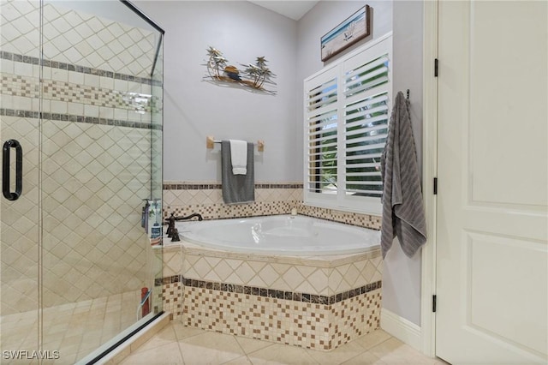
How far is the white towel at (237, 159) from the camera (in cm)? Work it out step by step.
Edge pixels: (238, 140), (238, 174)
Physical span ≈ 36.8 cm
Span in the image = 174 - 140 = 34 px
Focal length ≈ 270 px
Depth = focal length * physical span / span in the image = 270 * 36.8 / 34 = 292.2 cm
